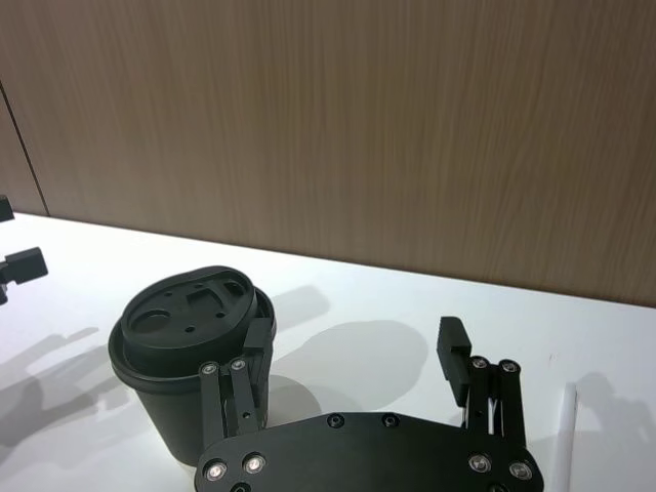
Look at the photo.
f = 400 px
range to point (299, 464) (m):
0.104
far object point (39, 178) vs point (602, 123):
point (39, 178)
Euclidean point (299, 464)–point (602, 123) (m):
0.359
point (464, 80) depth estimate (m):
0.346
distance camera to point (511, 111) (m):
0.345
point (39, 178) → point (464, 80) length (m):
0.587
